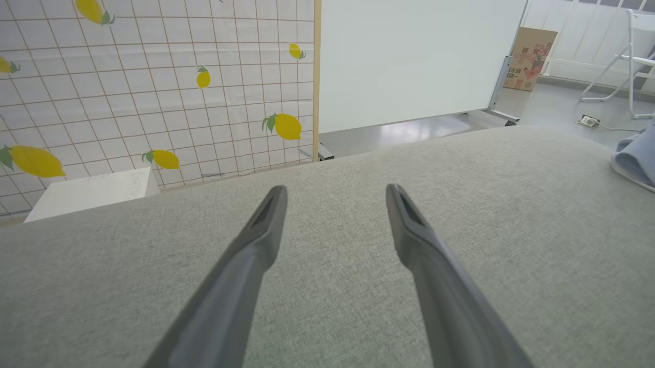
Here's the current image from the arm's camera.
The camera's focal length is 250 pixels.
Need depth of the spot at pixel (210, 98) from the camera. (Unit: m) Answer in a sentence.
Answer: The picture puts the spot at pixel (210, 98) at a depth of 0.615 metres.
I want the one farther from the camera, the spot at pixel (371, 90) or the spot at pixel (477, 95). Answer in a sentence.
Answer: Seen from the camera, of the spot at pixel (371, 90) and the spot at pixel (477, 95) the further one is the spot at pixel (477, 95).
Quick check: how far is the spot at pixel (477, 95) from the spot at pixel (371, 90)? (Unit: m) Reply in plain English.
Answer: Straight-line distance, the spot at pixel (477, 95) to the spot at pixel (371, 90): 0.706 metres.
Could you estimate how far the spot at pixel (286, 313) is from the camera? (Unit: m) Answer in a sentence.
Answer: In this image, the depth of the spot at pixel (286, 313) is roughly 0.125 metres.
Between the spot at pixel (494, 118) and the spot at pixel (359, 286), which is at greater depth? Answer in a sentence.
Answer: Comparing the spot at pixel (359, 286) and the spot at pixel (494, 118), the more distant object is the spot at pixel (494, 118).
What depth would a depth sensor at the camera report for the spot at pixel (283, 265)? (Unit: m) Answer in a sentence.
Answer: The spot at pixel (283, 265) appears at a camera distance of 0.151 metres.
